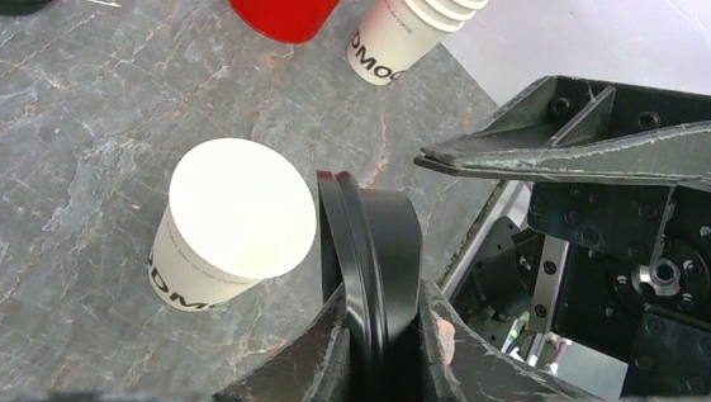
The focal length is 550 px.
What depth does the camera see the spot at (42, 137) at, in centimetres? Roughly is fine.
39 centimeters.
Next, the distance between the spot at (137, 156) and the spot at (37, 154). I need it in centimetres. Roughly is fine.
Close to 6 centimeters.
At which pixel can you see a black lid, and how far away, in centimetres?
(365, 242), 12 centimeters
